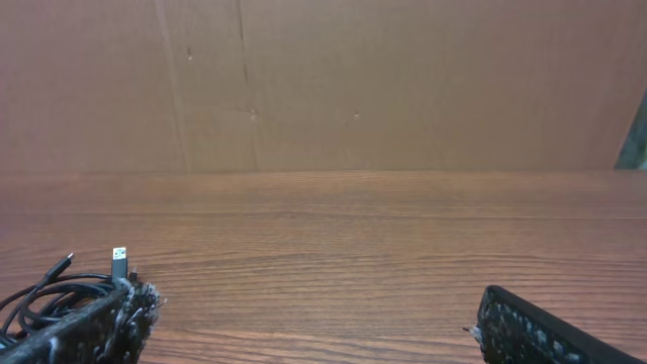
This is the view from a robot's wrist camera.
distance camera the point at (232,167)
(Unit: centimetres) Roughly is fine.
66 cm
If I'm looking through this camera, how far away is the point at (266,346) in centimetres? Roughly is fine.
29 cm
From where the camera stands, is the point at (581,105) or the point at (102,247) closer?
the point at (102,247)
